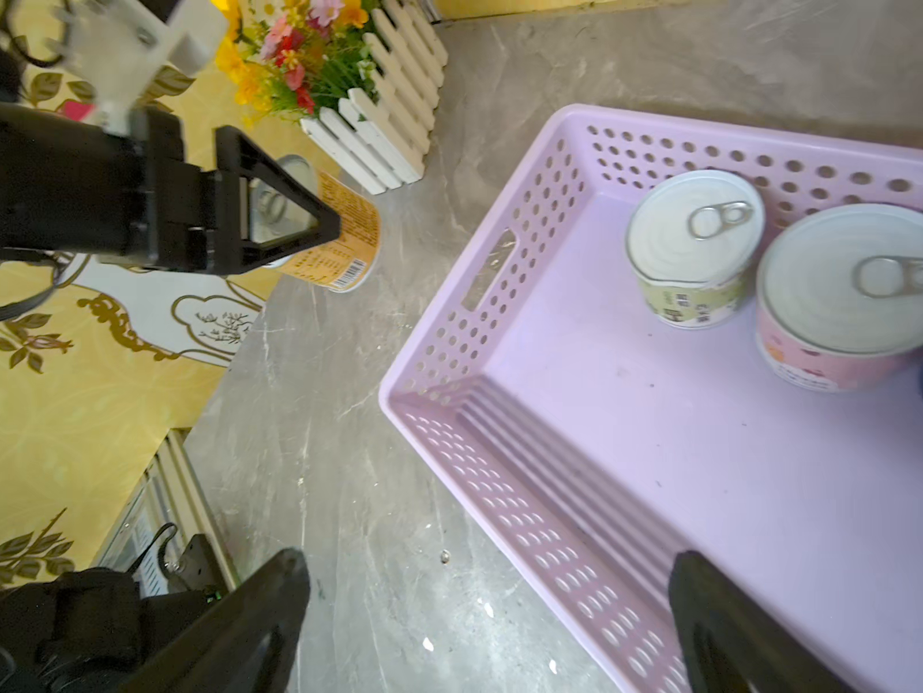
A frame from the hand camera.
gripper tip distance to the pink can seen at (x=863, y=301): 22 centimetres
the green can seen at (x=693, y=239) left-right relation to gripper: Right
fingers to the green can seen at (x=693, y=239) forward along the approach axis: 18 centimetres
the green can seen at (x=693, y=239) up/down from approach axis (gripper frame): 4 centimetres up
